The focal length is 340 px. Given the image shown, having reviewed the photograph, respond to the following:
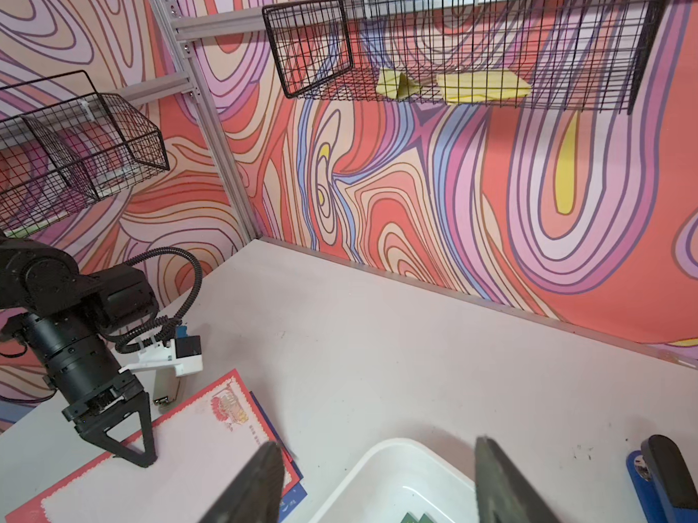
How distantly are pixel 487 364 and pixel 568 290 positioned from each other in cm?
19.0

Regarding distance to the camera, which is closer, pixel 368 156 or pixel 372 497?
pixel 372 497

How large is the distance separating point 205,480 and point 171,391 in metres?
0.158

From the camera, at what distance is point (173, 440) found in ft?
1.683

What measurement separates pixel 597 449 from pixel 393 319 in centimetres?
34.6

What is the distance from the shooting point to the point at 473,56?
0.448 m

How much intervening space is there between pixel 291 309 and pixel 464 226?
37.2 centimetres

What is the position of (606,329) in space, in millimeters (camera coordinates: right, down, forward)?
(441, 108, 544)

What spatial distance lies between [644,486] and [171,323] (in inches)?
23.72

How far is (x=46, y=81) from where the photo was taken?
60.7 centimetres

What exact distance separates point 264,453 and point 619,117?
20.78 inches

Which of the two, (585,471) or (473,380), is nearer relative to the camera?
(585,471)

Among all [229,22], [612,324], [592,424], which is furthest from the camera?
[229,22]

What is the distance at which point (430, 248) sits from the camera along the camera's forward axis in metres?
0.676

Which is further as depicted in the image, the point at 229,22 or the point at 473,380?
the point at 229,22

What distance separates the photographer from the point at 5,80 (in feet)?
1.879

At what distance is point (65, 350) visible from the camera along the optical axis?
40.7cm

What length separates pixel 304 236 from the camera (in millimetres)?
879

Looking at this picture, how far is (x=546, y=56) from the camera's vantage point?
40.0cm

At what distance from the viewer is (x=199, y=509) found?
449 mm

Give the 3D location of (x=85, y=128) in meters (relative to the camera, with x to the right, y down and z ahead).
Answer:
(-0.451, -0.215, 0.641)

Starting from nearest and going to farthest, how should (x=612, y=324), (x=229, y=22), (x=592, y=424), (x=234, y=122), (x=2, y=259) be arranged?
(x=2, y=259), (x=592, y=424), (x=612, y=324), (x=229, y=22), (x=234, y=122)

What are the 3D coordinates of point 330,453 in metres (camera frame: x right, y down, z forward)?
(-0.023, 0.244, 0.471)
